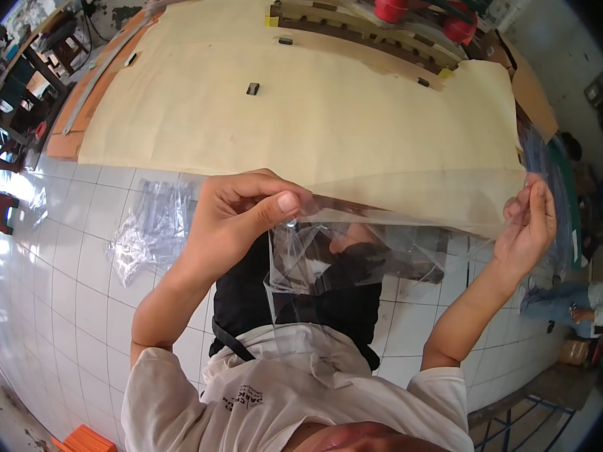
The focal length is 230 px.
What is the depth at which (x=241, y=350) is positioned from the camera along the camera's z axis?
398 millimetres

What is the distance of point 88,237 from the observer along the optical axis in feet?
3.362

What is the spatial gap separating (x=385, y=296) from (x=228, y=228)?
1.145m

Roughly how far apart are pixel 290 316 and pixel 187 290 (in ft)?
0.993

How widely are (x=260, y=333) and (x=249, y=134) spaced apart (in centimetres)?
37.2

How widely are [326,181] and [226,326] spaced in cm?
38.6

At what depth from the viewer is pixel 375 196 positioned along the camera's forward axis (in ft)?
0.929

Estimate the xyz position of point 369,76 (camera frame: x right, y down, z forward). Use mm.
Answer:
(116, -251, 320)

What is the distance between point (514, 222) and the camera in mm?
177

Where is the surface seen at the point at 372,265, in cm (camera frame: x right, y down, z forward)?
(13.8, 7.6, 43.4)

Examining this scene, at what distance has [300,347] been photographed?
39.7 cm

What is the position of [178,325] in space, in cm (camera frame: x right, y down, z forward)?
(-17.1, 13.9, 27.4)

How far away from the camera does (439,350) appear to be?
315 mm

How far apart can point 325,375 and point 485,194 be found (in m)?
0.427

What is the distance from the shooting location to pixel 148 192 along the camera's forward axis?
1.049 meters

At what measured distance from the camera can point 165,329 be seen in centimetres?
25.7

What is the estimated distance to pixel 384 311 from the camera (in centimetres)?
113.0
